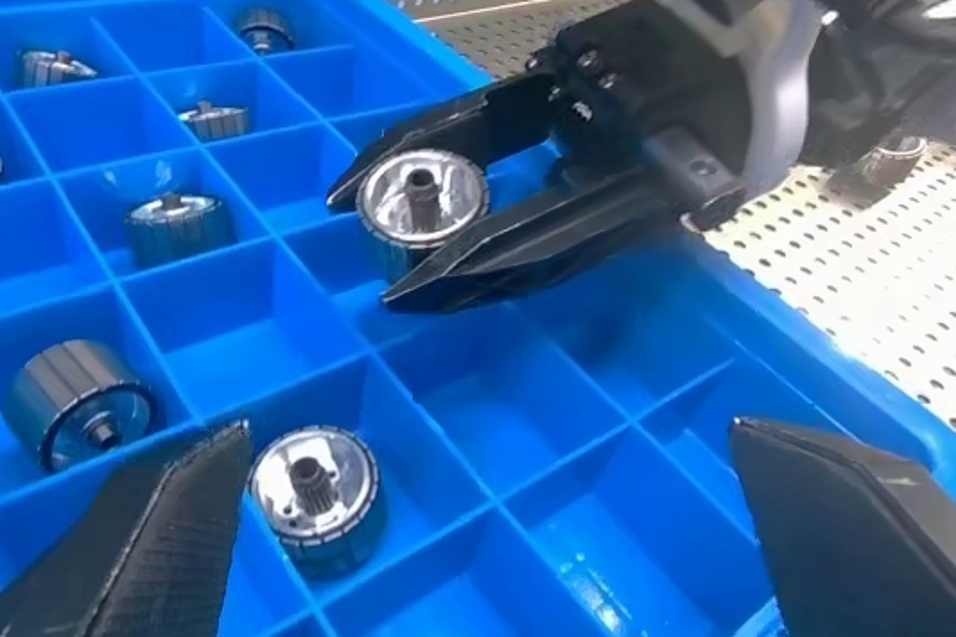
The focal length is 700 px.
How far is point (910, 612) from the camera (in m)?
0.067
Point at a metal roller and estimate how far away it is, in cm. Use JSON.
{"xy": [79, 402], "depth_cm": 17.9}
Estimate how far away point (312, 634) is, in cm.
15.8
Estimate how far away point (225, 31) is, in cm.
31.6
